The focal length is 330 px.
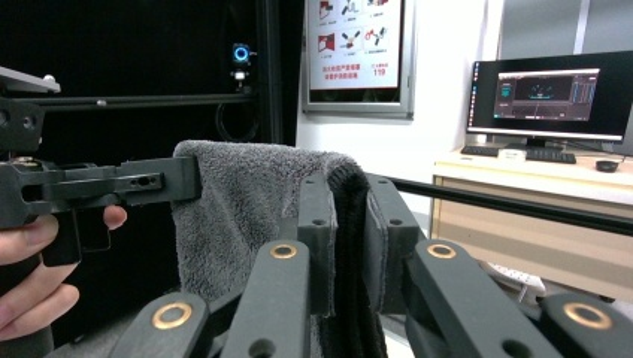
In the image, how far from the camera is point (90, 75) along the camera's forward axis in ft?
3.504

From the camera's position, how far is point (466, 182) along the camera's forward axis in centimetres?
134.3

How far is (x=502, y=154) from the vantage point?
4.532 feet

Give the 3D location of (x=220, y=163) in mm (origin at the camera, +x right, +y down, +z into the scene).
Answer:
(-52, -8, 177)

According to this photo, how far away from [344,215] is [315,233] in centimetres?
2.7

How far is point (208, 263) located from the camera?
18.7 centimetres

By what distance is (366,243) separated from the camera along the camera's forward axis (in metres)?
0.093

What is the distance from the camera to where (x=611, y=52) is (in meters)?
1.301

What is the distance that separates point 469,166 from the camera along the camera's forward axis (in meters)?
1.327

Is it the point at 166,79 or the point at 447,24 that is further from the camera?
the point at 447,24

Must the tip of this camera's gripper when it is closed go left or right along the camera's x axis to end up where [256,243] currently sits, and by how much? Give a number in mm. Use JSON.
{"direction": "left", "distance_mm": 39}

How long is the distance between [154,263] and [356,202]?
5.486ft

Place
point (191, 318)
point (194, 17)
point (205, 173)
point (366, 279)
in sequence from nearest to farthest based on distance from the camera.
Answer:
point (191, 318) < point (366, 279) < point (205, 173) < point (194, 17)

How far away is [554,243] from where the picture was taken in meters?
1.228

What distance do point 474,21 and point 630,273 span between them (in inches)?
48.95

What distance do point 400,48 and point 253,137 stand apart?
812mm

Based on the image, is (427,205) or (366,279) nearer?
(366,279)

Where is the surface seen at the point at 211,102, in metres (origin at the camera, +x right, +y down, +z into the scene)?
(-0.446, -0.327, 1.382)

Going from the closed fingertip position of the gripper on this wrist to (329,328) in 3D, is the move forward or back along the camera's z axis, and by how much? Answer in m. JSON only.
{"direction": "back", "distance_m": 0.018}

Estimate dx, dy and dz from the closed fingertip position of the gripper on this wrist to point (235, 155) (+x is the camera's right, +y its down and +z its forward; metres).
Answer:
(-0.051, -0.019, 0.058)

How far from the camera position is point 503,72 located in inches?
61.11

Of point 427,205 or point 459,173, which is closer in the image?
point 459,173

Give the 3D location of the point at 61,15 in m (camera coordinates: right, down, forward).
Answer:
(-0.778, -0.500, 0.988)

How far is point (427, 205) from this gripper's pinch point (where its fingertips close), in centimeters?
147.8

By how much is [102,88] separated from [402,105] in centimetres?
115.6

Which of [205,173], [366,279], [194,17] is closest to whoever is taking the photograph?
[366,279]

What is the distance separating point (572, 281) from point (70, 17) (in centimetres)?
196.0
